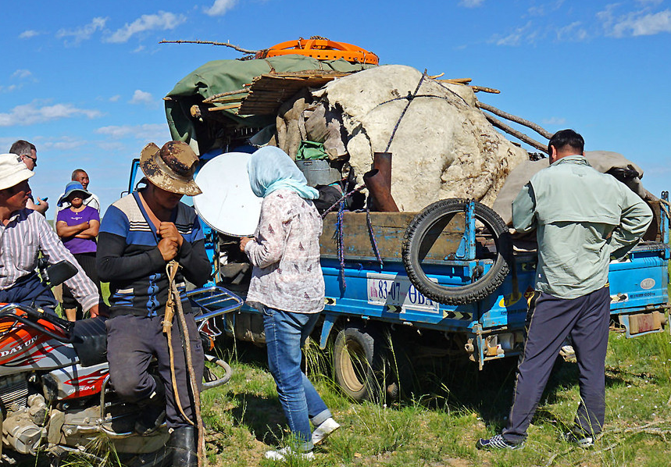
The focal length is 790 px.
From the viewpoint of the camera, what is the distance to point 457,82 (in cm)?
806

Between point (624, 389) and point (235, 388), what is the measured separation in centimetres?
351

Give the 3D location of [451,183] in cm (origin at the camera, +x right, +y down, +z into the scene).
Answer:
(104, -45, 703)

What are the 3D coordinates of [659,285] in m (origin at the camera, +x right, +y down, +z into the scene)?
(2.67, 0.43, 6.46)

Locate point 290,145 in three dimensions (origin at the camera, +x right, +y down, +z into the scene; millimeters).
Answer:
(-435, -849, 7607)

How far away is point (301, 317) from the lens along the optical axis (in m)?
5.18

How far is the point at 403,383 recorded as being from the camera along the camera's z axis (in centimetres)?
660

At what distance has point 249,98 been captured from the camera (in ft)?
25.9

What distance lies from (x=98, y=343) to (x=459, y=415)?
3097 millimetres

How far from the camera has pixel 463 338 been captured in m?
5.90

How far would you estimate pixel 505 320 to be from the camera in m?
5.75

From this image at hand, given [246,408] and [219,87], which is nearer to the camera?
[246,408]

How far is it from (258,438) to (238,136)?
3.88 m

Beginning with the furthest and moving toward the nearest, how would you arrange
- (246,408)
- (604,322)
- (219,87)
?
1. (219,87)
2. (246,408)
3. (604,322)

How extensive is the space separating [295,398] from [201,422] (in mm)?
860

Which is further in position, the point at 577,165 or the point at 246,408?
the point at 246,408

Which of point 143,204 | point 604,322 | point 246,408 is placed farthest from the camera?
point 246,408

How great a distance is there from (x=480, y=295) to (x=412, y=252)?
0.60m

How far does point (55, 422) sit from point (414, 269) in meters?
2.63

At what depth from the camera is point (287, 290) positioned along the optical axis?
200 inches

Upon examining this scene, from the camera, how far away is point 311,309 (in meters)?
5.14

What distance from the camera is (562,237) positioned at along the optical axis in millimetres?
5335

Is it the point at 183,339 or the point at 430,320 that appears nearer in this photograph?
the point at 183,339
